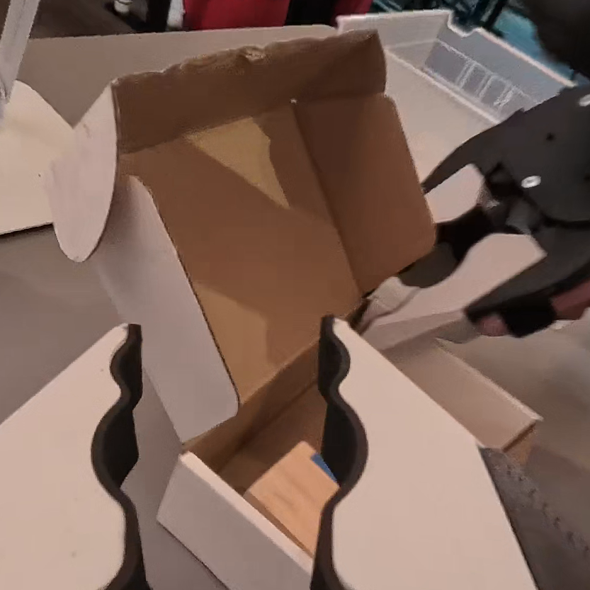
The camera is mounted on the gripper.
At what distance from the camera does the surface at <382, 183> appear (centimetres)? The camera sees the surface at <382, 183> at a depth of 29.0 cm.
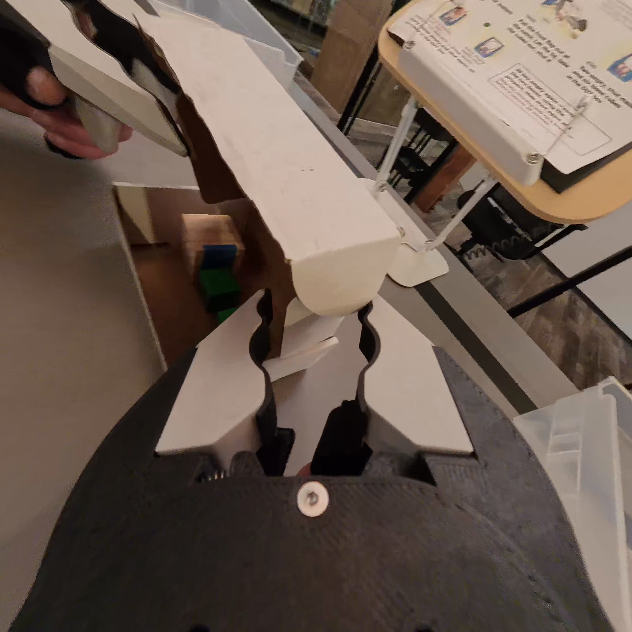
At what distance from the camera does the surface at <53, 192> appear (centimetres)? The camera sees the surface at <53, 192> at a depth of 21.1 cm.
